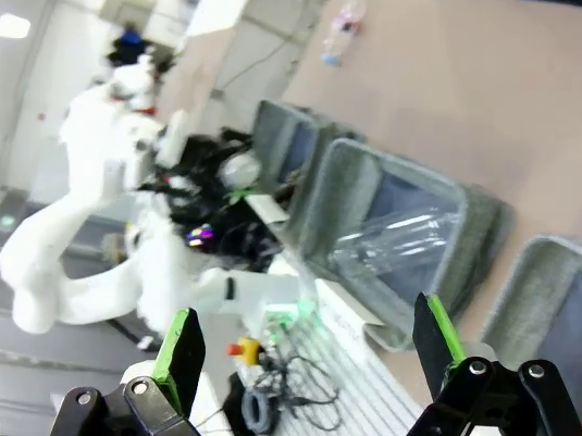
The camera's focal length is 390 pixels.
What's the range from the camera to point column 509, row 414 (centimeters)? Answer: 8.7 centimeters.
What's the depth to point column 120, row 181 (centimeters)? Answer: 60.7 centimeters.
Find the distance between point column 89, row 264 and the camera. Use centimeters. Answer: 455.0 centimeters.
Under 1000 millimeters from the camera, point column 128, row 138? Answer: Yes.
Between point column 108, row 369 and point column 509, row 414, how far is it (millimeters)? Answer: 4192 millimeters.
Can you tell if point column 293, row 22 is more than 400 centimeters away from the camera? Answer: No.
